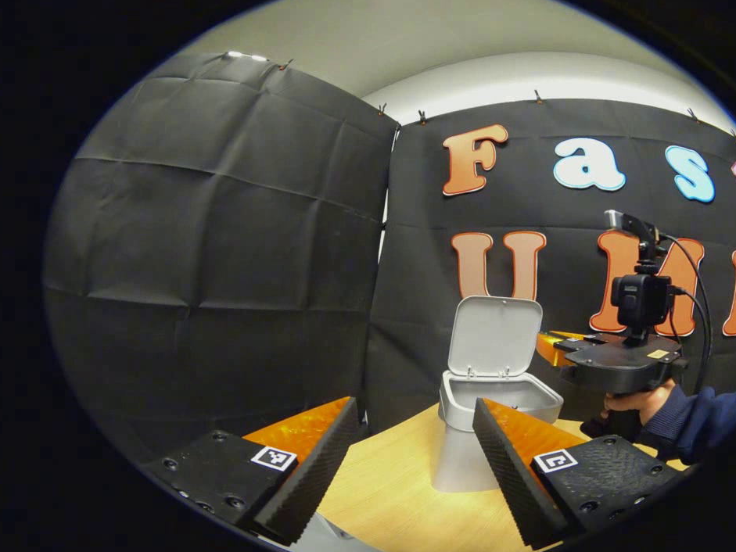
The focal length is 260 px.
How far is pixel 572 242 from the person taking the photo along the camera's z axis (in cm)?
55.2

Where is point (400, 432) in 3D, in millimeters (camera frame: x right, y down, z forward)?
(74, 548, 628)

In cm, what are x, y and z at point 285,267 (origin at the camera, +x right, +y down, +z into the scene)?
(-25.7, -3.2, 75.1)

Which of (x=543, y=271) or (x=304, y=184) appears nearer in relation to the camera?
(x=543, y=271)

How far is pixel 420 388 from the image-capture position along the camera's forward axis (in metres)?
0.901

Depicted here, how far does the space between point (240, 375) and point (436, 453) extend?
1.997 ft

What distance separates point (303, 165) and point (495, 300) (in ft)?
2.482

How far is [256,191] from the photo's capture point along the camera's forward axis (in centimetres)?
66.4

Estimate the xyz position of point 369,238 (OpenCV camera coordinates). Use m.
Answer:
(0.004, -0.175, 1.008)

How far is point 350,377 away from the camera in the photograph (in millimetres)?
936

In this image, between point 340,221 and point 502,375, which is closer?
point 502,375

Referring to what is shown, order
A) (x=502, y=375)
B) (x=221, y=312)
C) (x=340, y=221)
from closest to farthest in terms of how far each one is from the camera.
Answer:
(x=502, y=375) < (x=221, y=312) < (x=340, y=221)

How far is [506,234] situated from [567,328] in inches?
15.52

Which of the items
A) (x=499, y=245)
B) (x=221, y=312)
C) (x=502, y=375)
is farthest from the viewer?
(x=499, y=245)

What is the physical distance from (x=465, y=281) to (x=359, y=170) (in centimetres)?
65.5

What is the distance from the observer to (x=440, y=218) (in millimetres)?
917

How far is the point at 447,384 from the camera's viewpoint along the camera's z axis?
0.440 metres

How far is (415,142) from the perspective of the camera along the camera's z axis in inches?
40.97

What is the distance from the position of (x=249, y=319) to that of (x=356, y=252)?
0.488 meters

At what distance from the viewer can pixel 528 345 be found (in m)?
0.476

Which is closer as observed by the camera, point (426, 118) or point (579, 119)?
point (579, 119)

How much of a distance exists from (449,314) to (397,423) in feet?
1.973

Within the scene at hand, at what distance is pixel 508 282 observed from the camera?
71.3 cm
